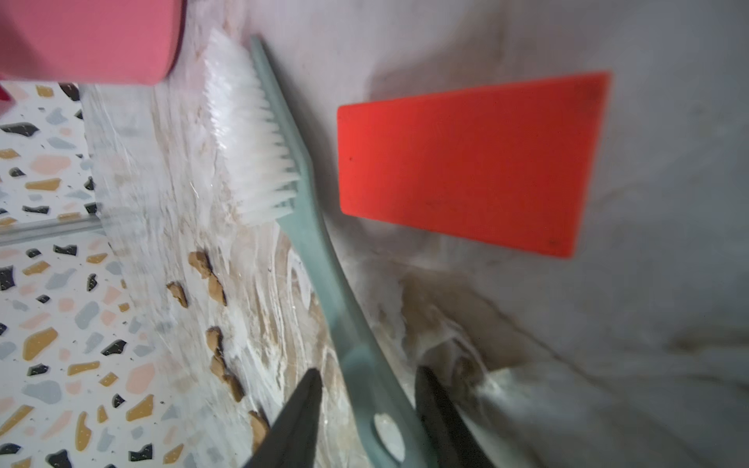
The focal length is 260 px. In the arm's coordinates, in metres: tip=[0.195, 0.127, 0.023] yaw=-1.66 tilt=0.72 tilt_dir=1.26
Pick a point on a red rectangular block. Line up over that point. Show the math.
Red rectangular block: pixel (466, 162)
Going straight down, the gripper lands at: (370, 382)
Error right in the image ≈ 0.027 m
Error up in the image ≈ 0.074 m
Image right, in the arm's axes = (cos(yaw), sin(yaw)) = (cos(-1.66), sin(-1.66)) = (-0.089, -0.996)
Image up, in the arm's axes = (-sin(yaw), cos(yaw)) = (0.996, -0.089)
Move = error right × image right + error up × image up = 0.027 × (-0.089, -0.996) + 0.074 × (0.996, -0.089) = (0.071, -0.033) m
New position = tip + move = (0.195, 0.127) + (0.071, -0.033) = (0.266, 0.094) m
Length of the move = √(0.071² + (-0.033)²) = 0.078 m
Lined up before moving (within 0.02 m)? 0.078 ≥ 0.02, so no
